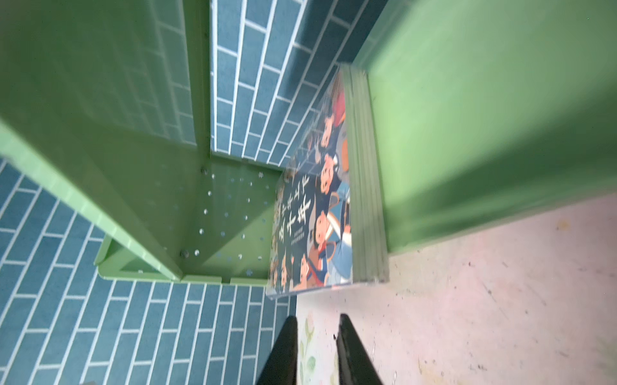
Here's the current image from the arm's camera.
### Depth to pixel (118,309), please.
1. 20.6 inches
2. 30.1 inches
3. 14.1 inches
1

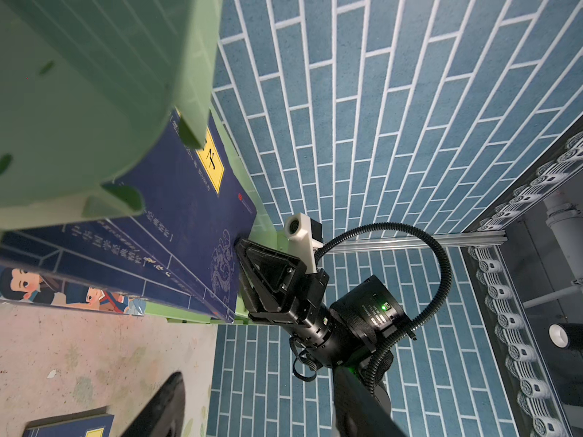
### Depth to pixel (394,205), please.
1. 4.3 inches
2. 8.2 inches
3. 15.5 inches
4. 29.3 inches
4

